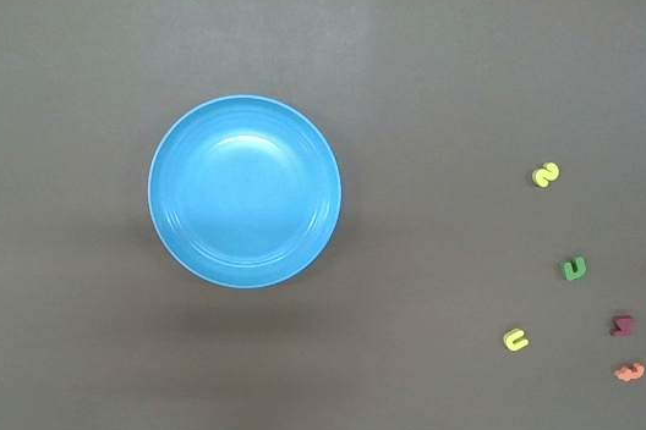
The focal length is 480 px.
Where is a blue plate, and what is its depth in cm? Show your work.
Pixel: (246, 175)
Opposite edges: (148, 191), (340, 191)
Size in the image = 340 − 148 = 192 px
Real size ≈ 19.7 cm
Distance from the camera = focal length × real size ÷ size in the image = 480 × 19.7 ÷ 192 = 49.2 cm
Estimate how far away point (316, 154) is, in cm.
48.2
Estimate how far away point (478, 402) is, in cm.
60.0
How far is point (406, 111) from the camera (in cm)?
48.4
